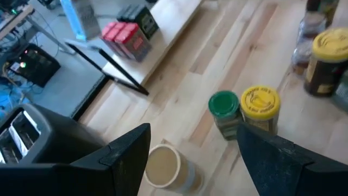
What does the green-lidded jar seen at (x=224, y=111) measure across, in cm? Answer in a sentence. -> From the image, the width of the green-lidded jar seen at (x=224, y=111) is estimated at 3.9 cm.
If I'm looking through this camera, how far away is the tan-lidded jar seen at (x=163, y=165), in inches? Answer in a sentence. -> The tan-lidded jar seen at (x=163, y=165) sits 9.8 in from the camera.
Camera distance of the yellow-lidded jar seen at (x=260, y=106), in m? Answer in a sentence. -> In camera coordinates, the yellow-lidded jar seen at (x=260, y=106) has a depth of 0.229 m.
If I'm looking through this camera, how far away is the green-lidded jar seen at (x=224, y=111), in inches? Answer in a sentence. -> Along the camera's viewing axis, the green-lidded jar seen at (x=224, y=111) is 9.8 in out.
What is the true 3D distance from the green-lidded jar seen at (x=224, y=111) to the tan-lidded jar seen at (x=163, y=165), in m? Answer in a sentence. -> The Euclidean distance from the green-lidded jar seen at (x=224, y=111) to the tan-lidded jar seen at (x=163, y=165) measures 0.115 m.
